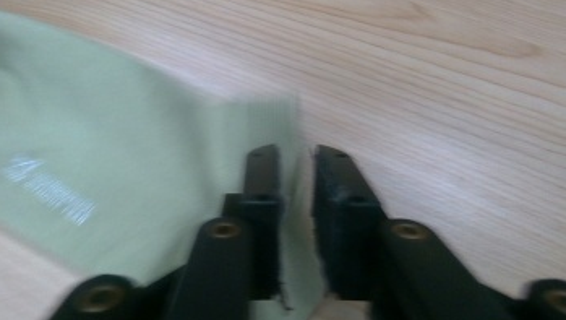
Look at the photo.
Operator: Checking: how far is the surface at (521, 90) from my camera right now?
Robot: approx. 6.0 in
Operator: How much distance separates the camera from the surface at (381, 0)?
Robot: approx. 6.3 in
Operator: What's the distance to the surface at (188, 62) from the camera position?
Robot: approx. 5.8 in
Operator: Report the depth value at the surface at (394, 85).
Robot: approx. 5.9 in
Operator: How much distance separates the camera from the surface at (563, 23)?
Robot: approx. 6.3 in
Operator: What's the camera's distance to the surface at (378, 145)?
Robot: approx. 5.6 in
